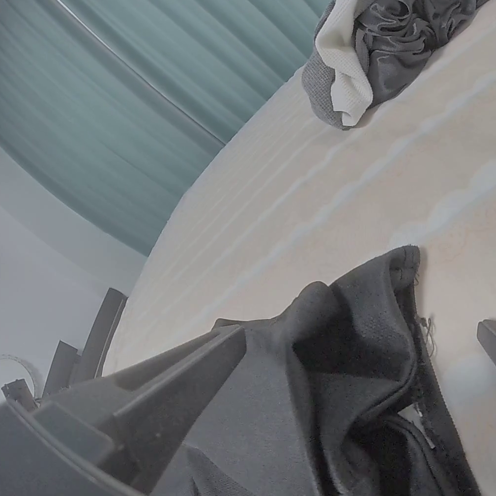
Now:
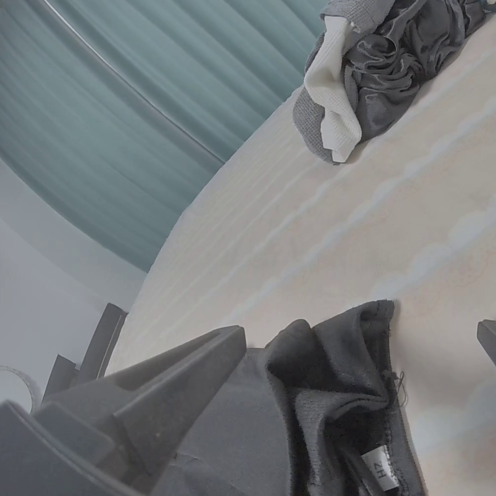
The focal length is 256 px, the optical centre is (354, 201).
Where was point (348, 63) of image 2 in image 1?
[360, 26]
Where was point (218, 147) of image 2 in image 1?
[219, 129]
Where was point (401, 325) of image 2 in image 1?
[428, 273]
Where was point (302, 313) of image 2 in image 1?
[315, 275]
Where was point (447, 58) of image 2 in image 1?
[459, 26]
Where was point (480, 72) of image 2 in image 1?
[493, 37]
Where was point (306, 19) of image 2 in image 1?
[309, 0]
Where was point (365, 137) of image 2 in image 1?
[377, 101]
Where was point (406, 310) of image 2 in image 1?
[432, 257]
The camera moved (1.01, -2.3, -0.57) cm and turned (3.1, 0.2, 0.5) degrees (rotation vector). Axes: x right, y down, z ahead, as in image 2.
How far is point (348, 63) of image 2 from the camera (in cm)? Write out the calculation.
In image 1: (360, 26)
Lens distortion: too large to triangulate
Depth by eye ≈ 24.5 cm
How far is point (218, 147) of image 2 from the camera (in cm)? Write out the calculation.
In image 1: (219, 129)
Lens distortion: too large to triangulate
Depth by eye ≈ 156.4 cm
